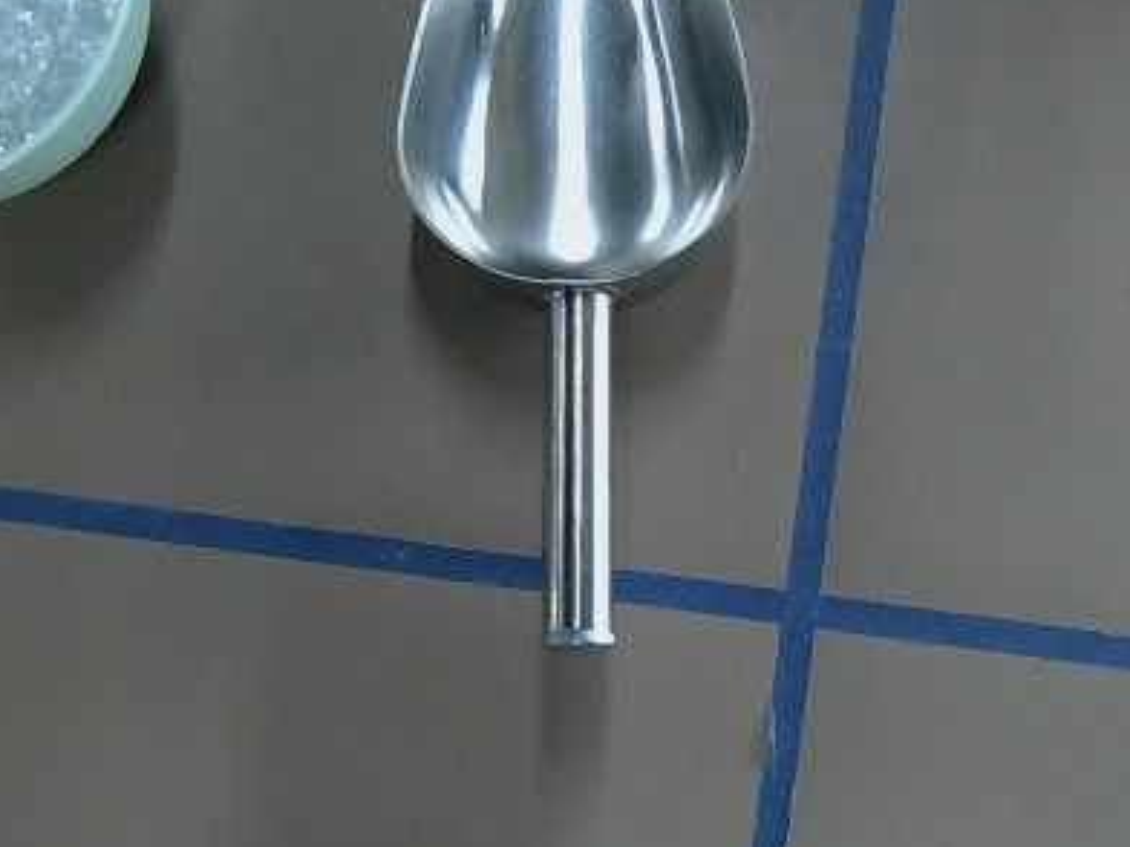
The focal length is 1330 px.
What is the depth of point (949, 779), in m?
0.385
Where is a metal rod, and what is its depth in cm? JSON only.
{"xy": [580, 568], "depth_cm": 33.8}
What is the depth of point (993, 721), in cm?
38.6
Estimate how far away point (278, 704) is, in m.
0.390
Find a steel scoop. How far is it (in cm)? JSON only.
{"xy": [572, 116], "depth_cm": 38.1}
